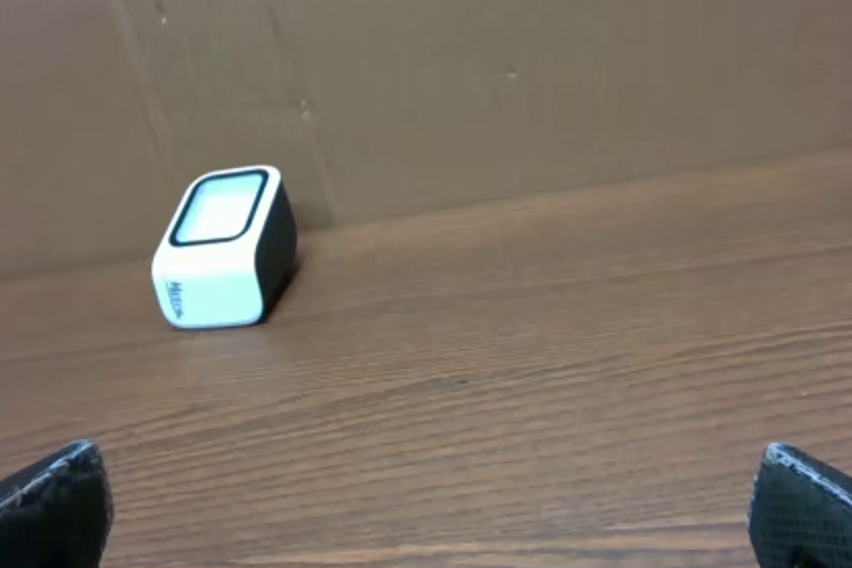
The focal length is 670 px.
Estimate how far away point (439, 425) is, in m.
0.373
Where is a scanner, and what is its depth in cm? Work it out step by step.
Pixel: (224, 249)
Edges: (156, 251), (297, 242)
Span in the image = √((297 − 156)² + (251 − 242)²) = 141 px
True span ≈ 11.5 cm
Distance from the camera = focal length × true span / span in the image = 670 × 11.5 / 141 = 54.6 cm
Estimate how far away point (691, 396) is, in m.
0.353
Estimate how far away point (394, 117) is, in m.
0.610
